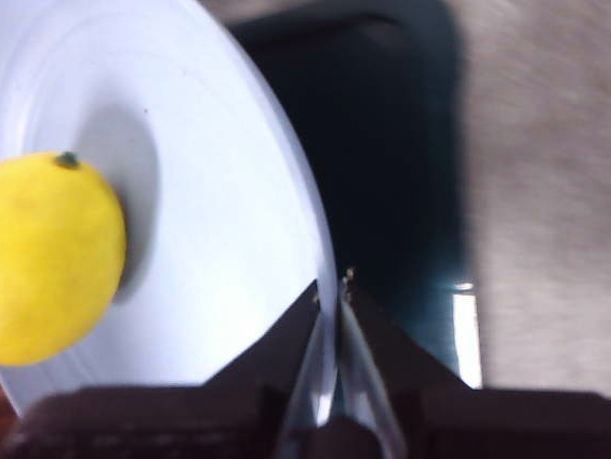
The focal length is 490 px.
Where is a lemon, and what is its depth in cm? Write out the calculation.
Pixel: (51, 214)
Opposite edges: (51, 153), (51, 354)
Size in pixels = 354 − 153 = 201 px
Actual size ≈ 7.4 cm
Distance = focal length × actual size ÷ size in pixels = 490 × 7.4 ÷ 201 = 18.0 cm
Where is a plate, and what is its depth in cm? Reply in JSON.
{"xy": [106, 66], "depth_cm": 17.3}
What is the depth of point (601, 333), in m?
0.138
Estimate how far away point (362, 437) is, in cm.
6.9
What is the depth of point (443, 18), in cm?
14.1
